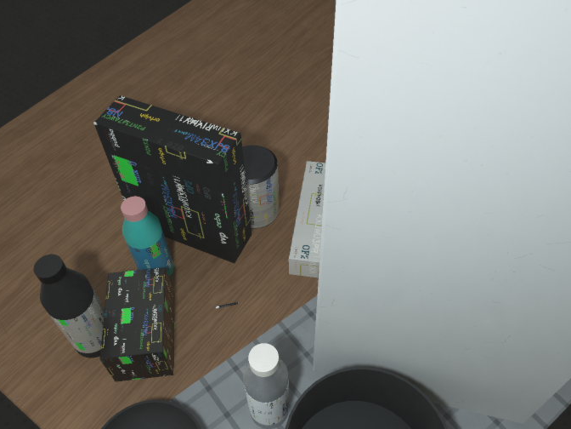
**is point (172,290) more distant from the lens than the bottle at (266,386)
Reply YES or NO.**
YES

**How far apart, point to point, are the box at (138,325) and the bottle at (266,386)? Answer in a sentence.**
Going straight from the box at (138,325) to the bottle at (266,386) covers 190 millimetres.

**Can you tell me whether the box at (138,325) or point (452,50) is closer to the camera? Answer in a sentence.**
Comparing the box at (138,325) with point (452,50), the nearer to the camera is point (452,50).

**Point (314,374) to point (246,196), how far? Answer in a sentence.**
The real-world distance between point (314,374) and point (246,196) is approximately 251 millimetres.

**Tell me which of point (491,176) and point (246,196) is more distant from the lens. Answer in a sentence.**
Measured from the camera, the farther of point (491,176) and point (246,196) is point (246,196).

**Please tell me whether point (527,137) or point (314,374) is farther from the camera. Answer in a sentence.**
Ranking point (527,137) and point (314,374) by depth, the farther comes out as point (314,374).

**What distance is point (199,208) from the camera at? Answer in a sentence.**
Measured from the camera, point (199,208) is 718 millimetres away.

